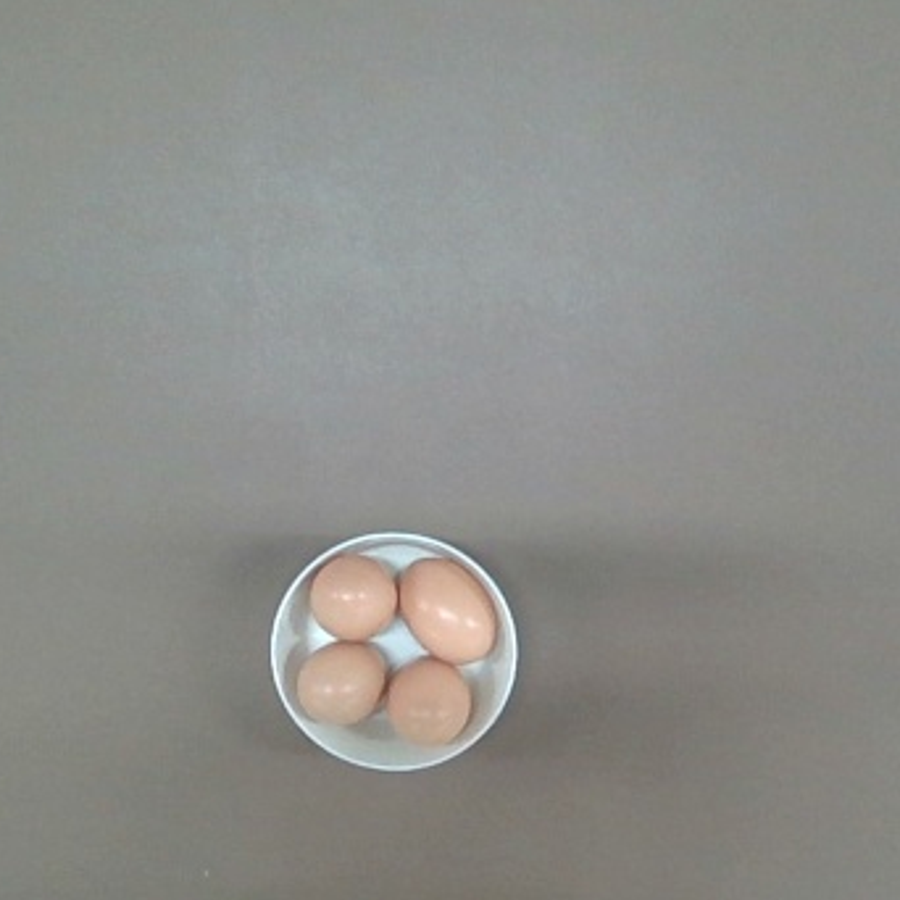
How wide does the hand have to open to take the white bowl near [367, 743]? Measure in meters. 0.120 metres
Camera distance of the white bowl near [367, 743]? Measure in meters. 0.508 metres
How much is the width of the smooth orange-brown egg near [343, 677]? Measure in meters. 0.040 metres
